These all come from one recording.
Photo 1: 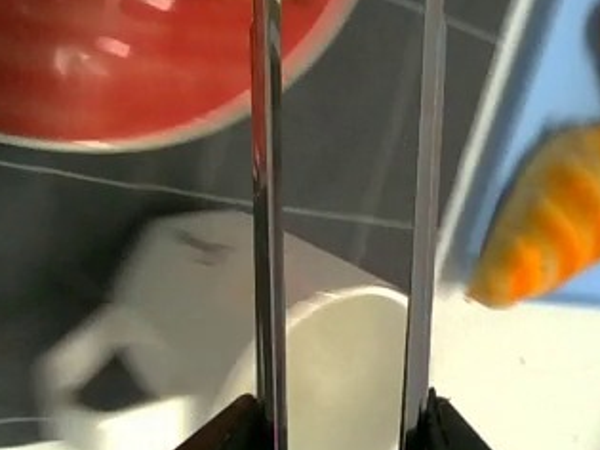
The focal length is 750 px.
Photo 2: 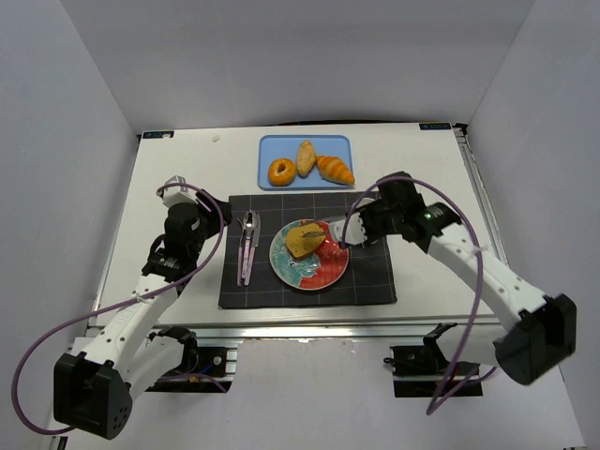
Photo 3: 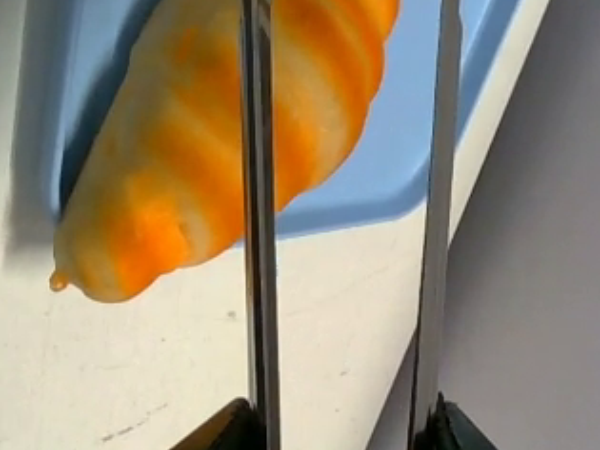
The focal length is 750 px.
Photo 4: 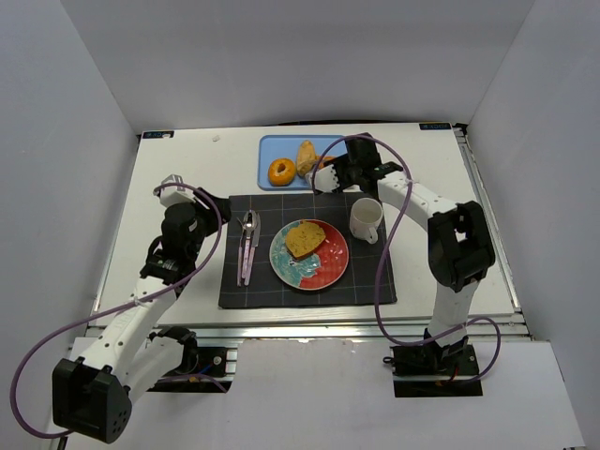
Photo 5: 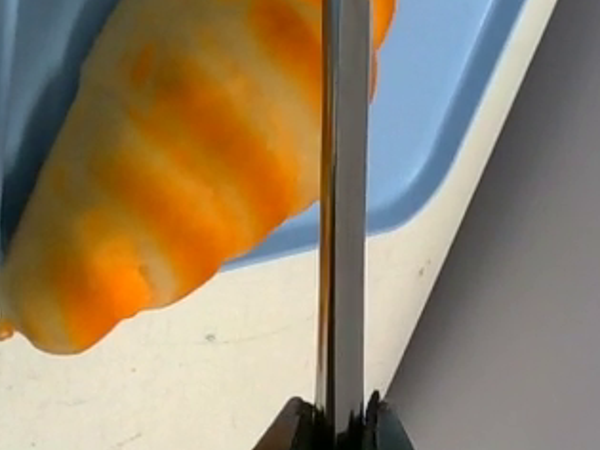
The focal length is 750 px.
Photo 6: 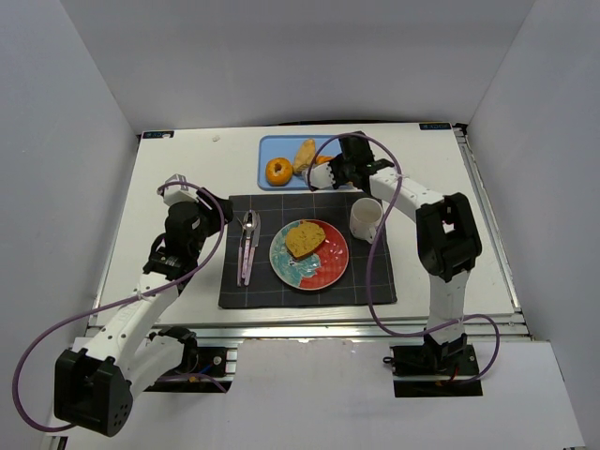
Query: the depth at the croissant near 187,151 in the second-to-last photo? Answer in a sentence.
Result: From the lens, the croissant near 187,151 in the second-to-last photo is about 7.3 inches away.
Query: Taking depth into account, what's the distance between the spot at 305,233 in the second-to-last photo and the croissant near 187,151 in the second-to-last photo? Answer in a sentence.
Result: distance from the spot at 305,233 in the second-to-last photo to the croissant near 187,151 in the second-to-last photo is roughly 4.7 inches
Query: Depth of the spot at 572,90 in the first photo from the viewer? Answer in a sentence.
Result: The estimated depth of the spot at 572,90 in the first photo from the camera is 16.3 inches.
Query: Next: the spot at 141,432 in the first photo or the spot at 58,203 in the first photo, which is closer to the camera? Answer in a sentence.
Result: The spot at 141,432 in the first photo and the spot at 58,203 in the first photo differ in depth, and the closer of them is the spot at 141,432 in the first photo.
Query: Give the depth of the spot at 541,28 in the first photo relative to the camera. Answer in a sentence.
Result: The spot at 541,28 in the first photo is at a depth of 15.0 inches.
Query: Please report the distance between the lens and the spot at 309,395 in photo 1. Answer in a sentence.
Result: The estimated depth of the spot at 309,395 in photo 1 from the camera is 9.6 inches.
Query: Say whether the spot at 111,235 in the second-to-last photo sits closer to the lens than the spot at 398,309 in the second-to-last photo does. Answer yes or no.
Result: yes
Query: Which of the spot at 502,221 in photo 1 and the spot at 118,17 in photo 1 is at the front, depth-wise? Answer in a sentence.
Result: Between the spot at 502,221 in photo 1 and the spot at 118,17 in photo 1, the one closer to the camera is the spot at 118,17 in photo 1.
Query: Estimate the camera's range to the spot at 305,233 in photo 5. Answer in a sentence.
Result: The scene depth at the spot at 305,233 in photo 5 is 11.8 inches.
